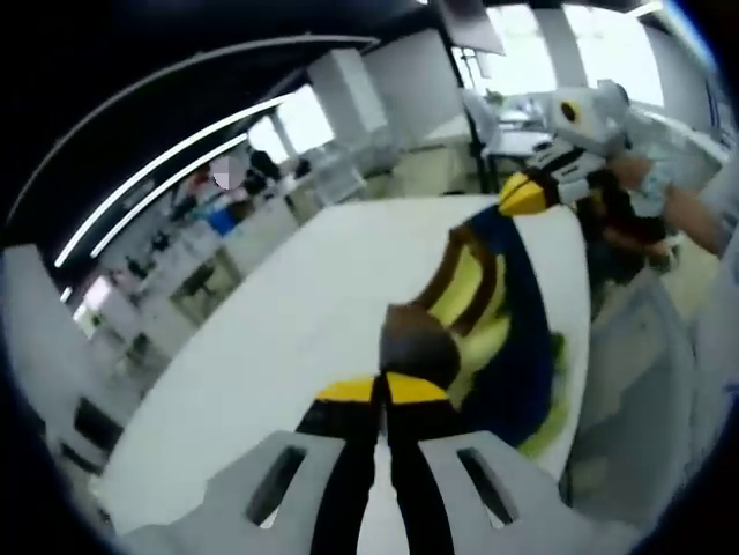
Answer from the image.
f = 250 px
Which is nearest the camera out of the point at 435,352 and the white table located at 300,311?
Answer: point at 435,352
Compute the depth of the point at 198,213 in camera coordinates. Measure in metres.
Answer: 4.50
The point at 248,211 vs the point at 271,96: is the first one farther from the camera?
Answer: No.
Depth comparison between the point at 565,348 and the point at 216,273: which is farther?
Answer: point at 216,273
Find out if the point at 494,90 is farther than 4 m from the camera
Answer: No.
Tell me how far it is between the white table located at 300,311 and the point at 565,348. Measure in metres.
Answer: 0.64
